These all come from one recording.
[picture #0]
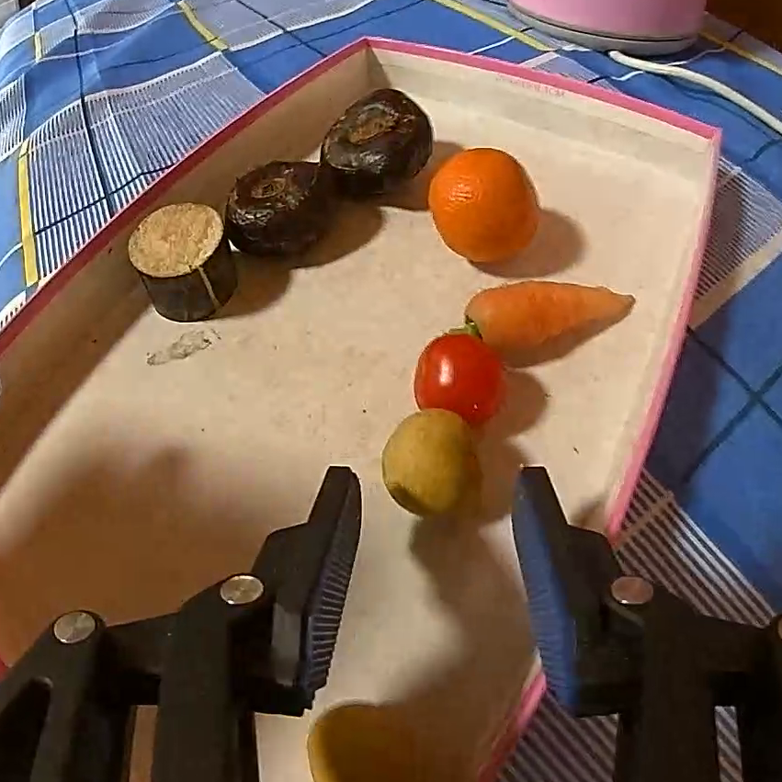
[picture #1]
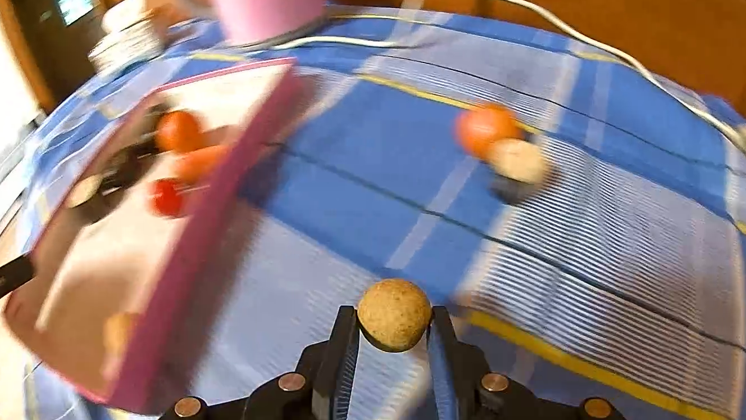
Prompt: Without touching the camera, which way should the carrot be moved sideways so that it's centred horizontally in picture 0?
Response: left

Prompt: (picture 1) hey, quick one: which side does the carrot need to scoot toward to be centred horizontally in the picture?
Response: right

